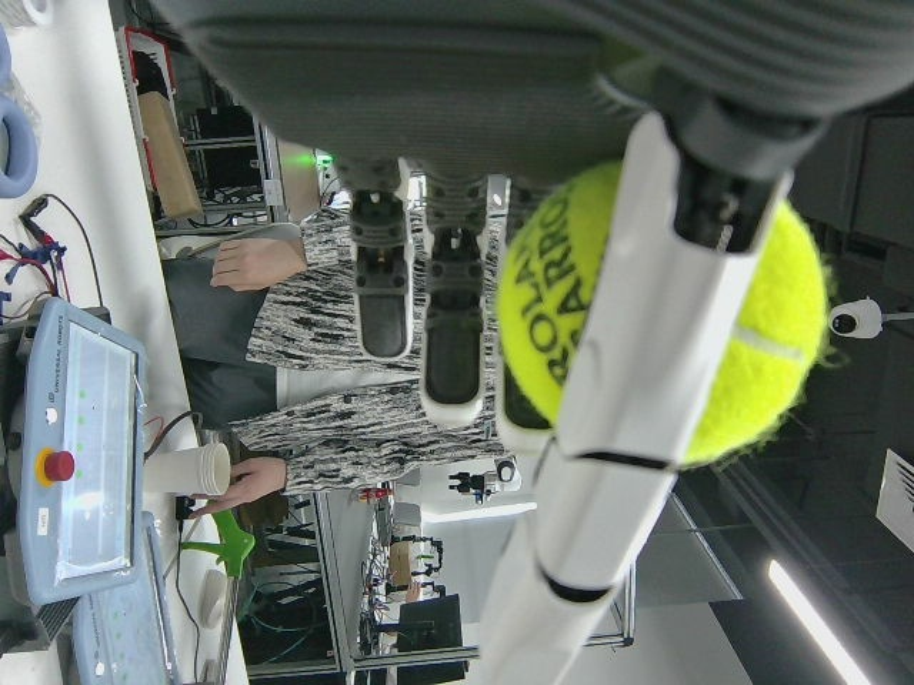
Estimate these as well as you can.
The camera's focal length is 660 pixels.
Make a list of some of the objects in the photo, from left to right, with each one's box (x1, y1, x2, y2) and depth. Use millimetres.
blue ring: [0, 96, 39, 198]; 630 mm
white paper cup: [144, 442, 230, 495]; 1006 mm

